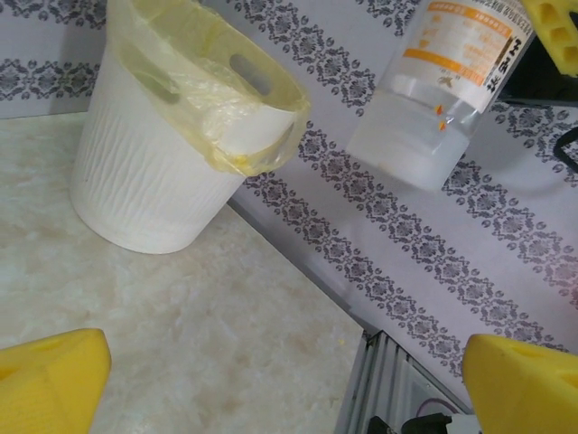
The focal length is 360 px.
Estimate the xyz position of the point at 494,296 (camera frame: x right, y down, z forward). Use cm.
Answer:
(39.4, 14.2, 65.7)

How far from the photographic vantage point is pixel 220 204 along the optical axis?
1.770 ft

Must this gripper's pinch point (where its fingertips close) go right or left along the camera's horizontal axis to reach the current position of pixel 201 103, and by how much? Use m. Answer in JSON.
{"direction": "left", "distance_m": 0.080}

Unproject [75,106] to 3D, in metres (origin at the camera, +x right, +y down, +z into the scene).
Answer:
(-0.388, -0.212, 0.657)

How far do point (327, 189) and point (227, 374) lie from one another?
391 mm

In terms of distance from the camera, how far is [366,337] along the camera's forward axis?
756 millimetres

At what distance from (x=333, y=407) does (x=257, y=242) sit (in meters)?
0.329

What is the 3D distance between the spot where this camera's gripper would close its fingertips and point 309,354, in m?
0.539

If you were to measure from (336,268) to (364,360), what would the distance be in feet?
0.618

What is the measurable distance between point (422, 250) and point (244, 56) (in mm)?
473

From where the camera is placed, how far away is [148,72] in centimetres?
36.1

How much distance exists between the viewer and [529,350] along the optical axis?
0.267 feet

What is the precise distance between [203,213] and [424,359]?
0.569m

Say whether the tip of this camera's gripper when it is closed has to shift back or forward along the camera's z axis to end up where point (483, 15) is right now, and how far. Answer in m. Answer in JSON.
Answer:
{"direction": "forward", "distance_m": 0.076}

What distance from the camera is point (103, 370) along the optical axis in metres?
0.092

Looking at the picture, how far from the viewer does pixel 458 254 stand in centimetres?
65.6

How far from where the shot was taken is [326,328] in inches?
26.23

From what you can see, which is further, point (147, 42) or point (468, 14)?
point (147, 42)

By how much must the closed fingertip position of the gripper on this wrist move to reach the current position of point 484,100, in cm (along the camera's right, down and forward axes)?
(10.2, -9.5, 8.5)

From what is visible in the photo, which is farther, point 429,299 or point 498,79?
point 429,299

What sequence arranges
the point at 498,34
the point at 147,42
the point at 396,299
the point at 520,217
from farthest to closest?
the point at 396,299
the point at 520,217
the point at 147,42
the point at 498,34

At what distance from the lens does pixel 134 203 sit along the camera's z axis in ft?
1.530

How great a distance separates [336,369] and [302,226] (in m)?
0.289

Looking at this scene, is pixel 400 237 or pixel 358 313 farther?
pixel 358 313

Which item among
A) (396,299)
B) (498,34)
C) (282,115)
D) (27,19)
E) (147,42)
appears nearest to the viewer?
(498,34)

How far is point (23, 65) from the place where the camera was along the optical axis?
52.2 centimetres

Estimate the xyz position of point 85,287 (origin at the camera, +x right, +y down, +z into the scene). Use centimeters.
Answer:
(-25.1, 8.6, 44.7)
